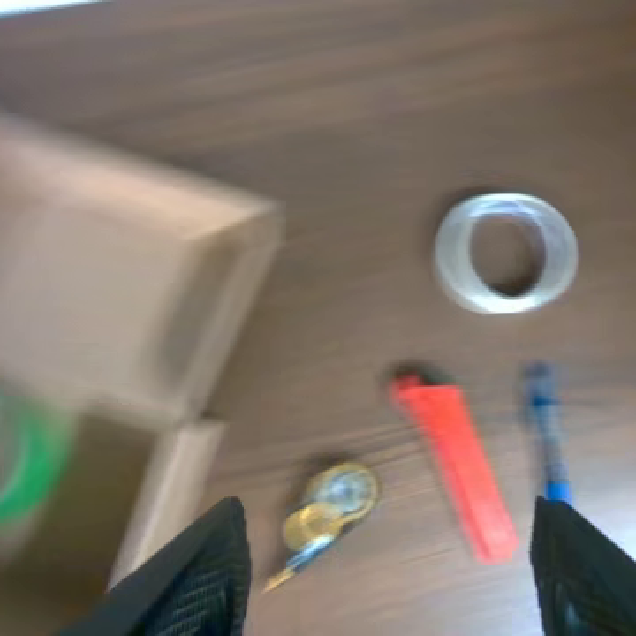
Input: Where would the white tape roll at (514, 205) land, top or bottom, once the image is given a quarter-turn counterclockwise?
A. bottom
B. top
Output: B
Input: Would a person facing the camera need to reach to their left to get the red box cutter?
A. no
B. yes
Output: B
